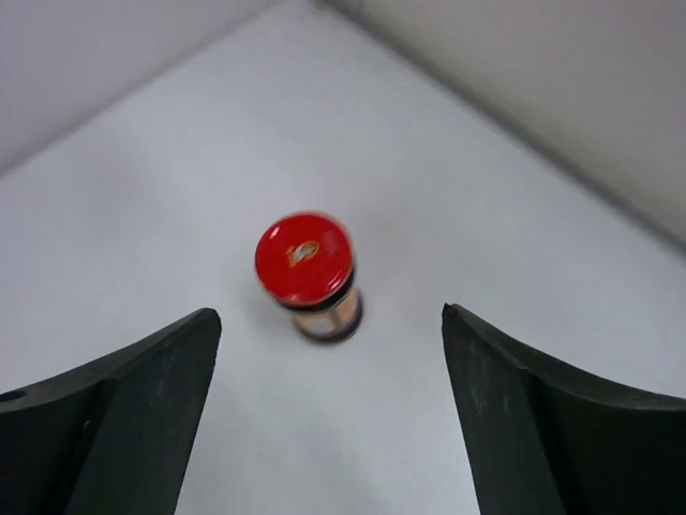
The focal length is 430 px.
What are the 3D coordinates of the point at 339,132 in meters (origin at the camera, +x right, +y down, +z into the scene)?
(-0.007, -0.144, 0.478)

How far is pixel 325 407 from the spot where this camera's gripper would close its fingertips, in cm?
23.7

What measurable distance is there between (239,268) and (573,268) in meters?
0.319

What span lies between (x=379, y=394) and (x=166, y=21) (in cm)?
51.2

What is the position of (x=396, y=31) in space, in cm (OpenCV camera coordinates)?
(6.4, -28.8, 53.0)

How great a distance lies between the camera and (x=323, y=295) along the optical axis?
0.872 feet

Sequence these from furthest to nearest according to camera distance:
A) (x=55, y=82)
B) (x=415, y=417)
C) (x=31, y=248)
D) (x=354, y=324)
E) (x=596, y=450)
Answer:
(x=55, y=82), (x=31, y=248), (x=354, y=324), (x=415, y=417), (x=596, y=450)

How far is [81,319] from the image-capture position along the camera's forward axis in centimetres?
41.6

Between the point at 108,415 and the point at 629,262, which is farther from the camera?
the point at 629,262

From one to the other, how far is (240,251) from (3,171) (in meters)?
0.336

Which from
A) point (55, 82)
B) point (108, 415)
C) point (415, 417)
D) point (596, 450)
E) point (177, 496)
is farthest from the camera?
point (55, 82)

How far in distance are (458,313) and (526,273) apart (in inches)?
11.48

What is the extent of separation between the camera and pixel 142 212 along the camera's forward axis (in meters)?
0.460

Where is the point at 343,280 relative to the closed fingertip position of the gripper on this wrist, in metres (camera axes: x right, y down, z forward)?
(0.004, -0.007, 0.119)

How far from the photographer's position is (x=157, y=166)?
1.587 feet

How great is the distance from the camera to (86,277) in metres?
0.435

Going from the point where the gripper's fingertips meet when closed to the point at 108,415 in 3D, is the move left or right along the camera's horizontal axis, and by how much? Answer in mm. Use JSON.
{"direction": "left", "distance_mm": 41}

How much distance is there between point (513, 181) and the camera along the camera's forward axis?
433 millimetres

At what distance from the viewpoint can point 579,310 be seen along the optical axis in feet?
1.229

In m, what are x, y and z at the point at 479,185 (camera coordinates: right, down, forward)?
(0.138, -0.077, 0.434)

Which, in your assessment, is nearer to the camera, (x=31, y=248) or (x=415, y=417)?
(x=415, y=417)

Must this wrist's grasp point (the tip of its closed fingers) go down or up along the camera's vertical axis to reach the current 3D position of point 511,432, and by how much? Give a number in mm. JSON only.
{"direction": "down", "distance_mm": 17}

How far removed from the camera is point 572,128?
421mm

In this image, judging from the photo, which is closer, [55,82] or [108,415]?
[108,415]

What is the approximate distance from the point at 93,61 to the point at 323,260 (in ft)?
1.447

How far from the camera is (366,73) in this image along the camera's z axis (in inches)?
20.09

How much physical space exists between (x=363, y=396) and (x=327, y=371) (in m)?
0.038
